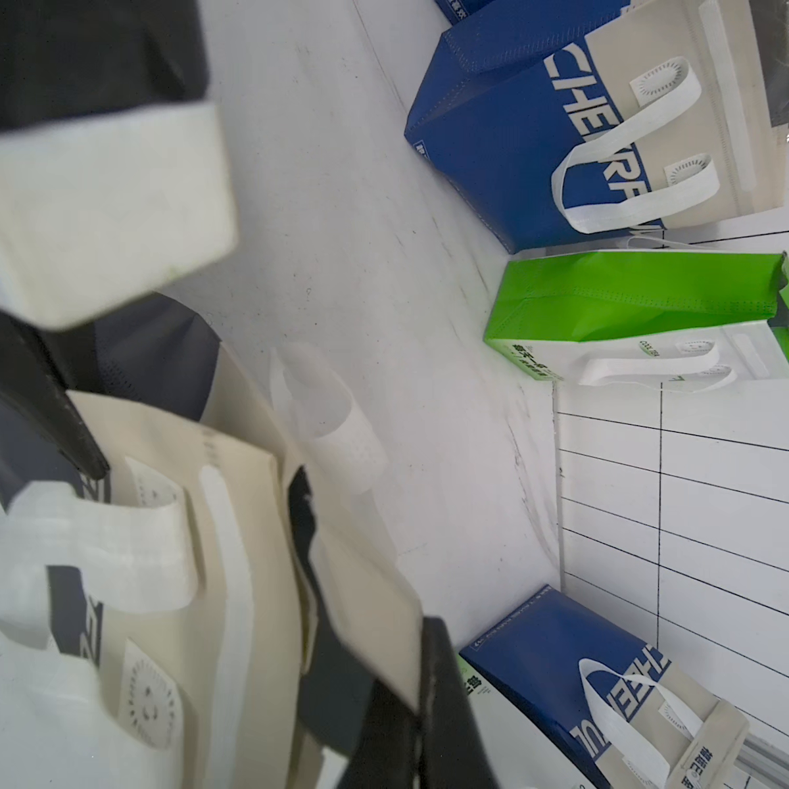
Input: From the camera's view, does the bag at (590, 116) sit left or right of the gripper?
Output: right
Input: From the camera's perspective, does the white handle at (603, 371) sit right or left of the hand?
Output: right
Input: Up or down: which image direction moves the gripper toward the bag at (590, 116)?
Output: up
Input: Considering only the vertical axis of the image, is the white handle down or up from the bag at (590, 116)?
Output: down
